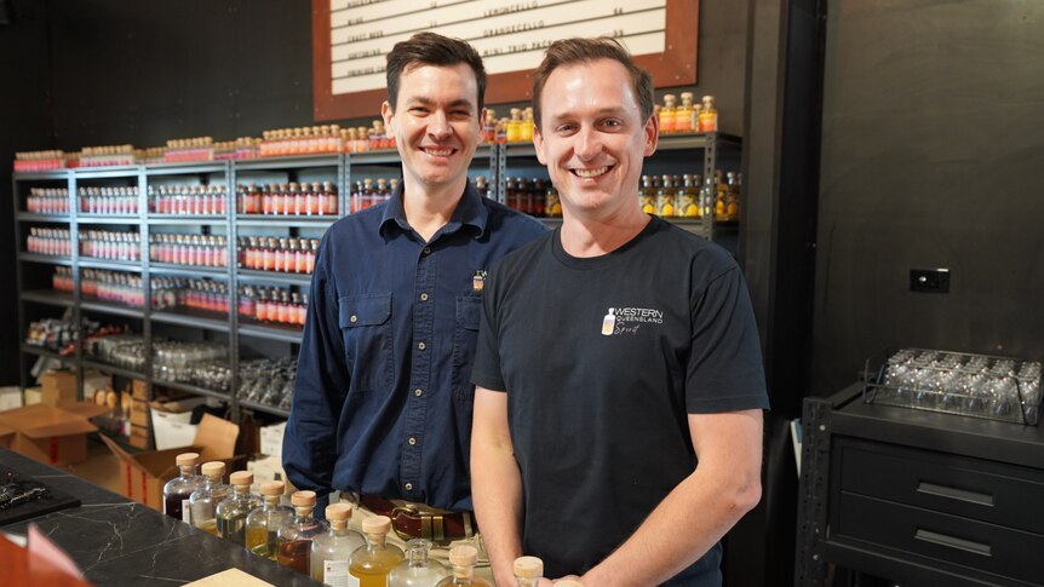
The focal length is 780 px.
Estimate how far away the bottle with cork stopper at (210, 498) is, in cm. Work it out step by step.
Edges: (221, 461), (199, 529)
Actual size: about 13.6 cm
Apparent size = sqrt((221 - 199)^2 + (529 - 461)^2) = 71 px
Distance from the camera = focal length * actual size / apparent size = 780 * 13.6 / 71 = 149.4 cm
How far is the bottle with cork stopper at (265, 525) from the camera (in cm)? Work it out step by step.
Edges: (282, 481), (255, 554)
Actual size: about 13.9 cm
Apparent size = sqrt((282 - 255)^2 + (554 - 481)^2) = 78 px
Distance from the camera = focal length * actual size / apparent size = 780 * 13.9 / 78 = 139.0 cm
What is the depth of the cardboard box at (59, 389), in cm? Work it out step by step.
Edges: (40, 387), (77, 387)
Actual size: about 29.8 cm
Apparent size = 77 - 40 = 37 px
Distance from the camera = focal length * actual size / apparent size = 780 * 29.8 / 37 = 628.2 cm
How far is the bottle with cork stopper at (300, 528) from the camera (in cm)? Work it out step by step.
Edges: (313, 492), (288, 567)
Actual size: about 13.8 cm
Apparent size = sqrt((313 - 288)^2 + (567 - 492)^2) = 79 px
Distance from the camera = focal length * actual size / apparent size = 780 * 13.8 / 79 = 136.3 cm
